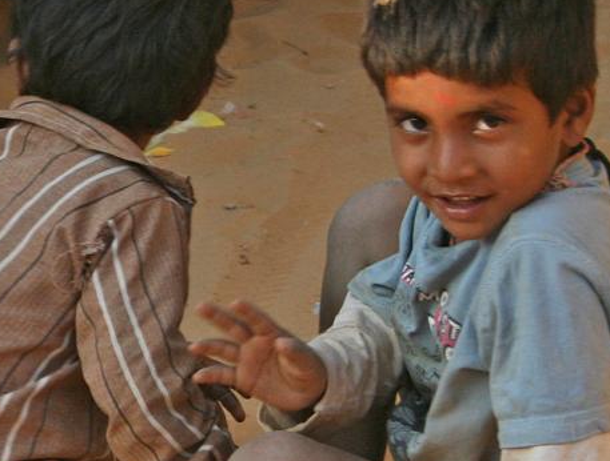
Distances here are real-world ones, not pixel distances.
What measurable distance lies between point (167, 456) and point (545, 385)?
3.29ft

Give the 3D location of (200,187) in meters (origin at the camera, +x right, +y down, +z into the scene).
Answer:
(-0.30, -0.12, 9.23)

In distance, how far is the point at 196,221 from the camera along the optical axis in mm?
8853

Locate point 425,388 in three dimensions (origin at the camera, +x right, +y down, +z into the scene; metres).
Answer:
(0.20, 0.26, 5.33)

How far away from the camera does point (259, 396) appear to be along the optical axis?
16.4 feet

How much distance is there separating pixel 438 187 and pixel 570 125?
0.24 meters

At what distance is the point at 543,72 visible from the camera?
459 cm

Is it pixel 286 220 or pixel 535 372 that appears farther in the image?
pixel 286 220

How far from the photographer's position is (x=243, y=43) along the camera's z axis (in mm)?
11212

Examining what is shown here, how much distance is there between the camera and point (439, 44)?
4578mm

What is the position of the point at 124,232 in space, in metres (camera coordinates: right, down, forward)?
(-0.29, 0.00, 5.18)

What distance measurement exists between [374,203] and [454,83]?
3.87 feet

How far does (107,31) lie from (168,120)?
0.31m

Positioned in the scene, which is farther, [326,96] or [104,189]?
[326,96]

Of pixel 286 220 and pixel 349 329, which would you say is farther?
pixel 286 220

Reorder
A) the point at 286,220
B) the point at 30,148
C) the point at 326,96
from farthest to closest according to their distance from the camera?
the point at 326,96, the point at 286,220, the point at 30,148

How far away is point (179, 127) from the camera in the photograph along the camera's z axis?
9.94m

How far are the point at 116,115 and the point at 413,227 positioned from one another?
54 cm

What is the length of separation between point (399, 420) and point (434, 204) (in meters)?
0.76

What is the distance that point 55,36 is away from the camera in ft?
17.4

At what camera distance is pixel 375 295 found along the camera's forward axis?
5456mm

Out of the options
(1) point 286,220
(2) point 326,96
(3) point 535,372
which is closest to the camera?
(3) point 535,372

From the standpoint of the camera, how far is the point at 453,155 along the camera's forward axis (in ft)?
15.2
